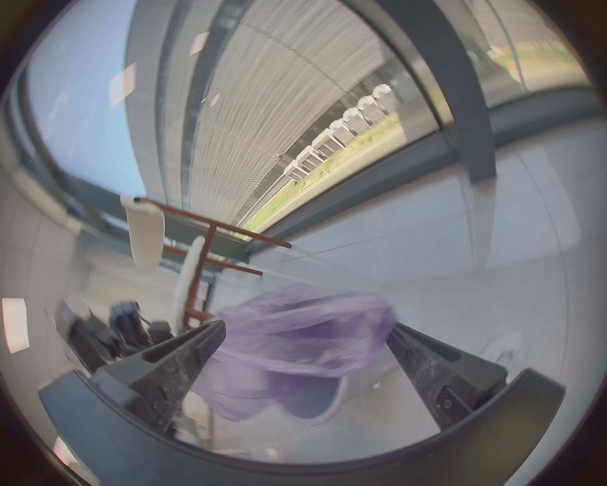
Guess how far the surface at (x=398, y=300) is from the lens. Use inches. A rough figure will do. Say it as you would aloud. Thirteen inches
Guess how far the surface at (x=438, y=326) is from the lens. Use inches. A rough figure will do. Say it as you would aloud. Nine inches
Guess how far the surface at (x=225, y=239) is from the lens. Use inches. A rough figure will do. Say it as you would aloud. Forty-eight inches
